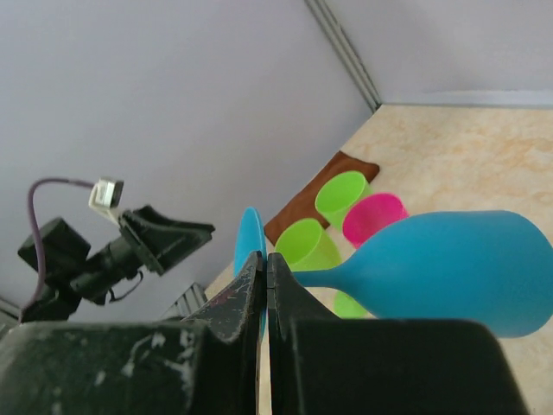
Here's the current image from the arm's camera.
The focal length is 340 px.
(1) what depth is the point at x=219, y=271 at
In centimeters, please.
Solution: 94.9cm
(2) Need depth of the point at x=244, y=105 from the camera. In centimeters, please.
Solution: 85.1cm
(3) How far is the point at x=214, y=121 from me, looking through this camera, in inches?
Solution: 32.7in
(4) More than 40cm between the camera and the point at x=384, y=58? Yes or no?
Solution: yes
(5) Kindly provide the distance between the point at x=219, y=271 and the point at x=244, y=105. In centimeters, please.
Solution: 45.3cm
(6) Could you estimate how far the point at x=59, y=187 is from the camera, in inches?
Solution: 28.9in
